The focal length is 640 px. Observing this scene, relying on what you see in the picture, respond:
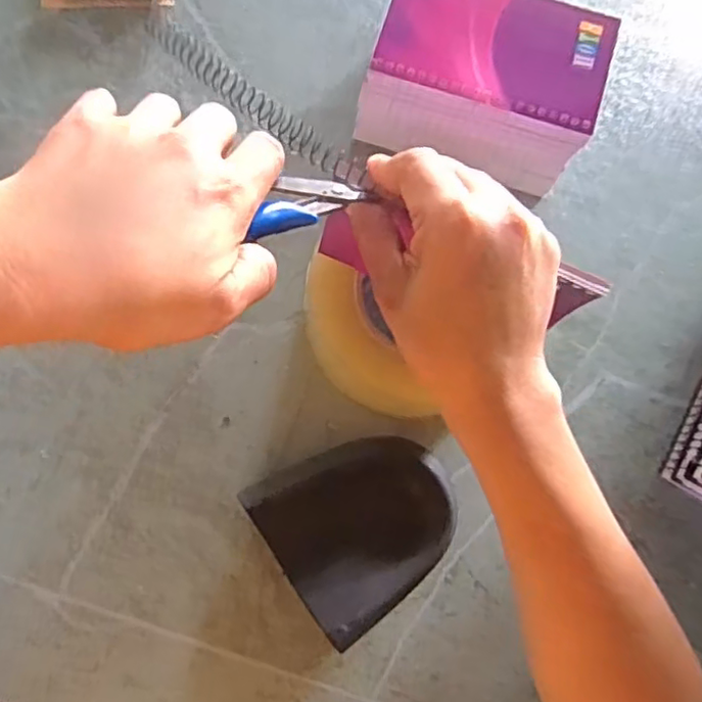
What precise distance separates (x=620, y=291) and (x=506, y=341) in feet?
0.71

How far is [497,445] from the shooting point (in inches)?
10.23

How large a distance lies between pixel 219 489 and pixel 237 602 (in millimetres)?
66

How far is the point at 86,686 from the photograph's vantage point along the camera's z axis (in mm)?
347

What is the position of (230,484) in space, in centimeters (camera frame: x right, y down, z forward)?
(-7.4, 8.1, 37.9)

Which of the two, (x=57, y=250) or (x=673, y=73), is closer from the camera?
(x=57, y=250)

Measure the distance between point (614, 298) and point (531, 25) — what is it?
0.17 metres

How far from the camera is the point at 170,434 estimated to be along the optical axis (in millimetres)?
382

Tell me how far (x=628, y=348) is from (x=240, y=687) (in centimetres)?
31.4

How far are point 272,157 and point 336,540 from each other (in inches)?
8.21

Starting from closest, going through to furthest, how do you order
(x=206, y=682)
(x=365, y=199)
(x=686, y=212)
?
1. (x=365, y=199)
2. (x=206, y=682)
3. (x=686, y=212)

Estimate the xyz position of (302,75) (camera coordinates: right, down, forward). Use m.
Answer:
(-0.035, -0.189, 0.452)

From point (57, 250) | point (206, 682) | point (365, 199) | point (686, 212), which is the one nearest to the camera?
point (57, 250)

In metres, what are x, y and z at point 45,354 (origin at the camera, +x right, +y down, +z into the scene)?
(-0.190, 0.003, 0.384)

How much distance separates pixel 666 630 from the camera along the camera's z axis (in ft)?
0.93

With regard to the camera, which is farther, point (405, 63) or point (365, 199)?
point (405, 63)

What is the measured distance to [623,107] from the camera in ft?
1.53

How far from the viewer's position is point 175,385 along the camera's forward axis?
0.39 metres

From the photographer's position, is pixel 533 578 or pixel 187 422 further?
pixel 187 422

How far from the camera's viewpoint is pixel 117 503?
36.8cm

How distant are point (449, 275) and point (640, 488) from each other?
0.797 ft

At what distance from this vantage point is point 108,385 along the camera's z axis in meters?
0.38

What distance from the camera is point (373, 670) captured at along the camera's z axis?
36.2 cm
